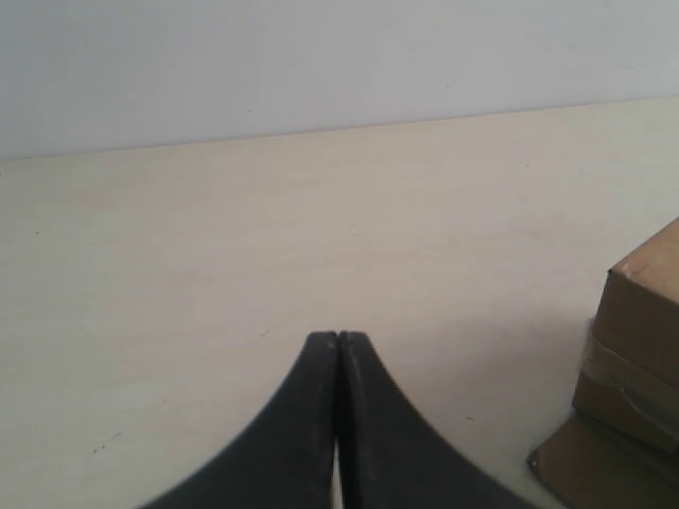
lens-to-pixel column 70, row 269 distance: 45.6 centimeters.
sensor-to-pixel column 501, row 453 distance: 29.3 centimeters.
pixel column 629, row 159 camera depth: 56.4 centimeters.
